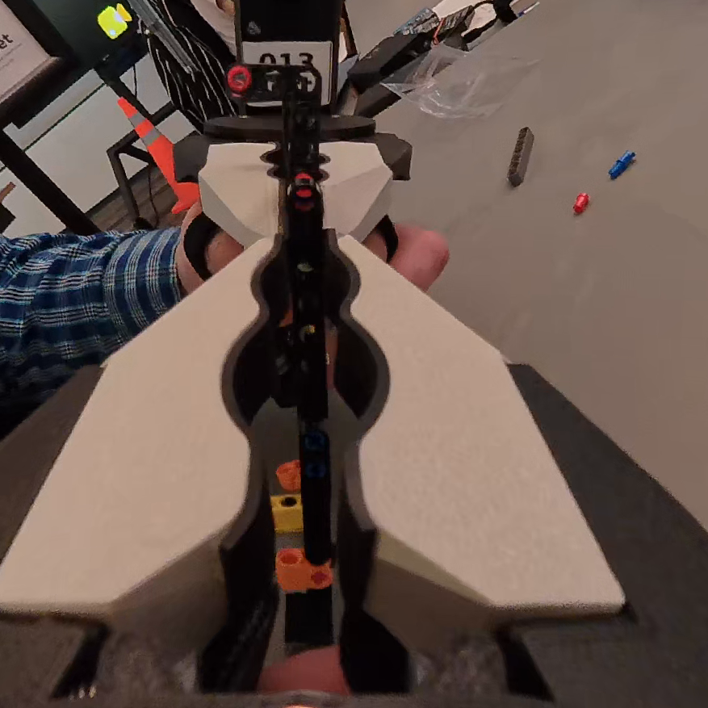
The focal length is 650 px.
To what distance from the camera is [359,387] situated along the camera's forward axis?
4.09 inches

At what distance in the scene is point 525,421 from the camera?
0.288ft

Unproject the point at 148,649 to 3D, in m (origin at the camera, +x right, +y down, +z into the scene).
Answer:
(-0.019, 0.027, 0.061)

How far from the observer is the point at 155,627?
6.6 centimetres

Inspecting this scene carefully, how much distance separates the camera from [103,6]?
330.3cm

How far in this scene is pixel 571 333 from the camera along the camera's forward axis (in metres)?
0.286

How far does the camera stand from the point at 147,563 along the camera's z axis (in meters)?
0.068

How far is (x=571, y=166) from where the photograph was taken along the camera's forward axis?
0.374m

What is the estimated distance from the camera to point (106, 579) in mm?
66

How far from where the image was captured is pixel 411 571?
0.070m
